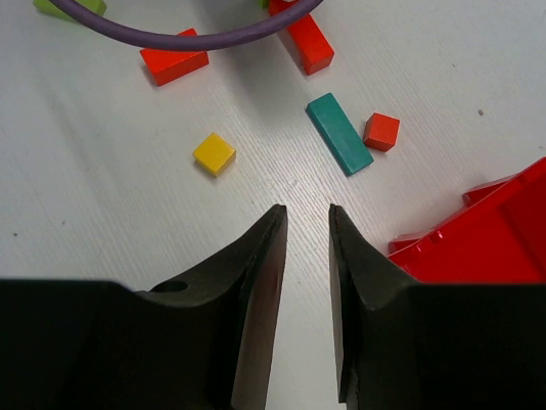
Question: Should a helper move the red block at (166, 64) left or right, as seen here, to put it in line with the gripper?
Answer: right

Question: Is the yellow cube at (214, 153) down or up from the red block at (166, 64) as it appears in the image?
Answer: down

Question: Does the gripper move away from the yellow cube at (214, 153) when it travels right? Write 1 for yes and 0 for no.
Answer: 1

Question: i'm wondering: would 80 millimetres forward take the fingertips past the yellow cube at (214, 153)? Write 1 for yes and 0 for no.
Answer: 0

